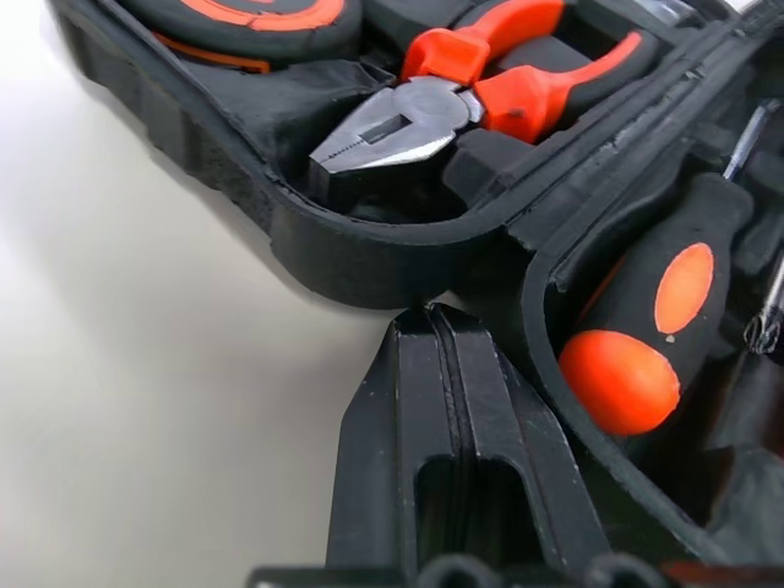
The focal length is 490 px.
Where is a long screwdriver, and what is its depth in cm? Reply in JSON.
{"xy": [649, 325], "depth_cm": 8.7}
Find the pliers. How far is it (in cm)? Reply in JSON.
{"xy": [407, 123], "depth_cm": 10.0}
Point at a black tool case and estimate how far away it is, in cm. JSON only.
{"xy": [518, 227], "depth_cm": 8.5}
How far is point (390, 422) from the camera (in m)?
0.063
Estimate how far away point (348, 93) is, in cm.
10.2
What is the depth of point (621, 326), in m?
0.087
